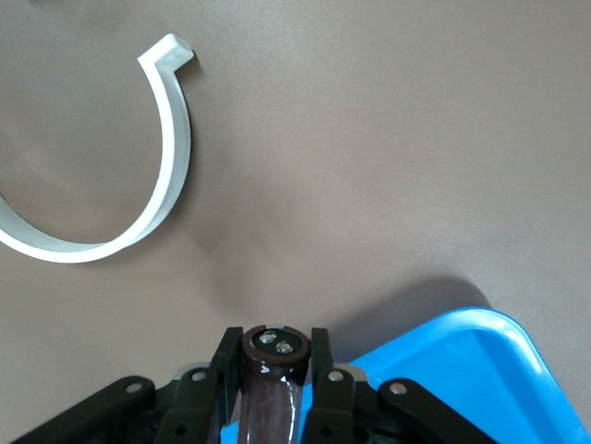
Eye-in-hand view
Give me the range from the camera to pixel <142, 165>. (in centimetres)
24.1 cm
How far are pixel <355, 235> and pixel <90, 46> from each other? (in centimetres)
21.1 cm
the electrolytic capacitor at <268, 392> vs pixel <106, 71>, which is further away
Pixel <106, 71>
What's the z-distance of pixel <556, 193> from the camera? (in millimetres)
218 mm
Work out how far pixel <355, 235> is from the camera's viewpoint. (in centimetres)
23.5 cm
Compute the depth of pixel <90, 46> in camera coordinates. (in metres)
0.230 m
